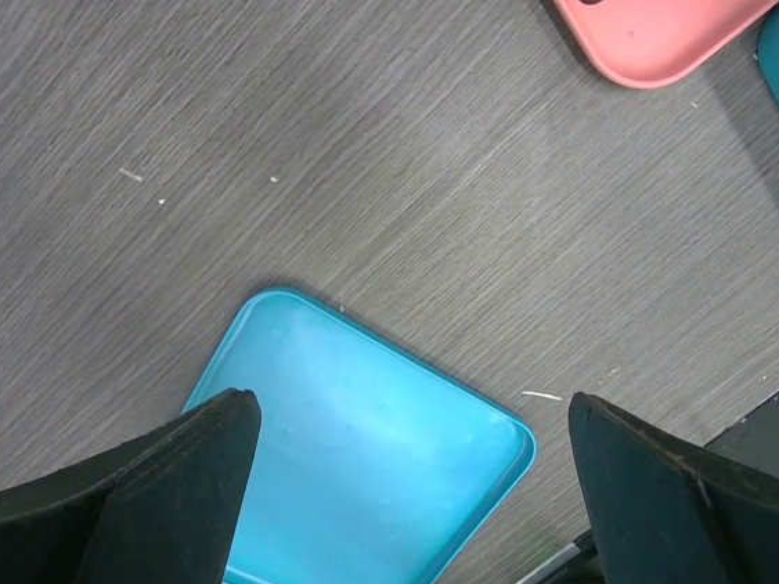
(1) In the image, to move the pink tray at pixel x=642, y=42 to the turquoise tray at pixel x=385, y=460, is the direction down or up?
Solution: down
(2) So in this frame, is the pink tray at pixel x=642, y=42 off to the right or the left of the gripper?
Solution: right
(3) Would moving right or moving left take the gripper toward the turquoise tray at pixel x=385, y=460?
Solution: left
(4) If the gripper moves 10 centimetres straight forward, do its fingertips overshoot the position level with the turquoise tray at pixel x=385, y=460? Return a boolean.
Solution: True
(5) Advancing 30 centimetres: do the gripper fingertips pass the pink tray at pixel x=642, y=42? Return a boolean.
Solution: True
